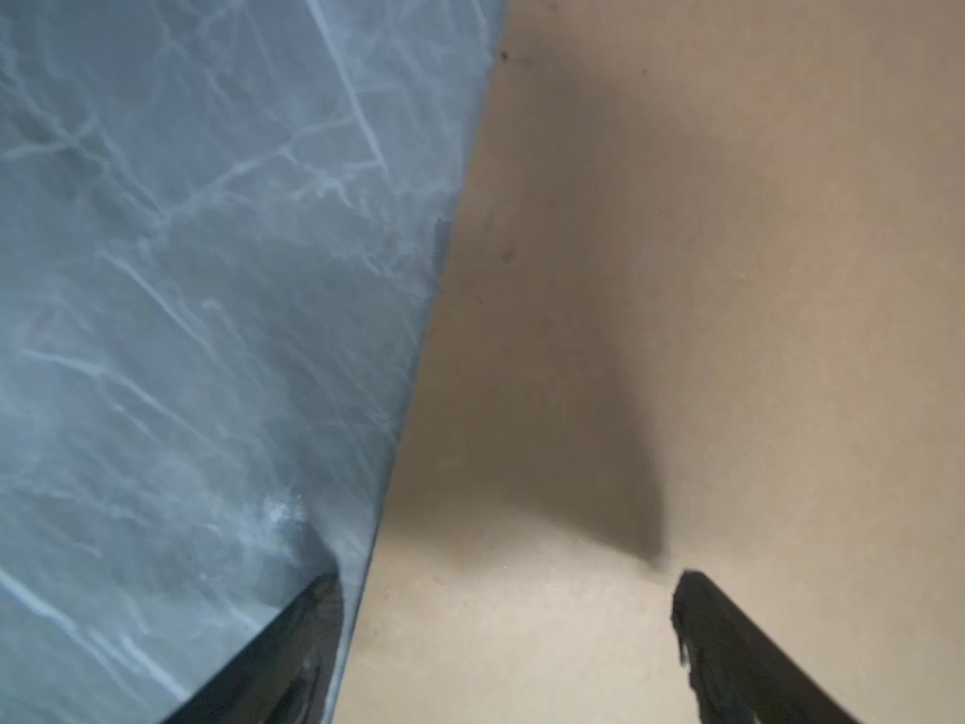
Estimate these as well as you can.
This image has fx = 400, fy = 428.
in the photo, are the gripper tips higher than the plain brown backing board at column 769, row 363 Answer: no
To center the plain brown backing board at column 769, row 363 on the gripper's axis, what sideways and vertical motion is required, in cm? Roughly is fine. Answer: 6 cm right / 4 cm up
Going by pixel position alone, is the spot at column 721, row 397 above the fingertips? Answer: yes
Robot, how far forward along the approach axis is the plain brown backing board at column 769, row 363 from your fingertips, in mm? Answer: 27 mm
